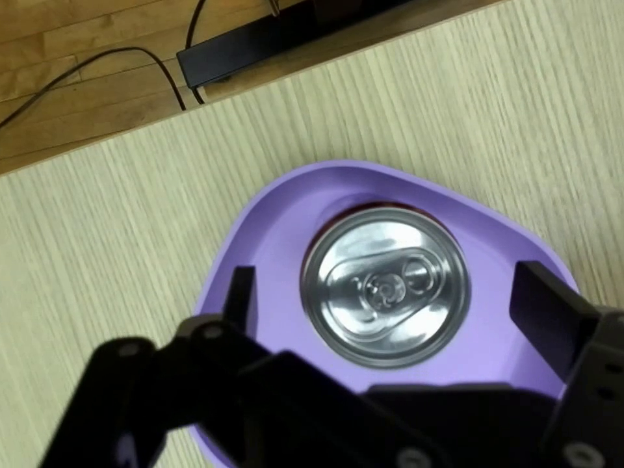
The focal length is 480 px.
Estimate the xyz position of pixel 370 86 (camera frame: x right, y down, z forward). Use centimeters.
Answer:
(3.0, -7.7, 25.2)

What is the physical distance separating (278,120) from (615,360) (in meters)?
0.198

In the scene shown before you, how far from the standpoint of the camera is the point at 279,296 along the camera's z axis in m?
0.268

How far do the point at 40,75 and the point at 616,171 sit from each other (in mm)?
1058

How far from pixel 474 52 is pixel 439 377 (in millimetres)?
176

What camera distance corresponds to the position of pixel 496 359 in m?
0.267

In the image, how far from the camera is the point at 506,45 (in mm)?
247

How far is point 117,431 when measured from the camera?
83 mm

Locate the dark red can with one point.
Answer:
(386, 285)

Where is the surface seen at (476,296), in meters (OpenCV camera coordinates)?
(0.089, 0.034, 0.263)

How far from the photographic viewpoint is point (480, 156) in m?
0.256

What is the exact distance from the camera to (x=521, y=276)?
0.154 meters

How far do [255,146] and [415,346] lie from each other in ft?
0.437

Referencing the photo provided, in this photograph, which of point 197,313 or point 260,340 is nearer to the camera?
point 197,313

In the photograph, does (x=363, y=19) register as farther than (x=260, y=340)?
Yes

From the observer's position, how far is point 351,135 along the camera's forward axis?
257 millimetres

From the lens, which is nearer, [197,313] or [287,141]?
[197,313]

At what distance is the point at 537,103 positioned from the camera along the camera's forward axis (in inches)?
9.87
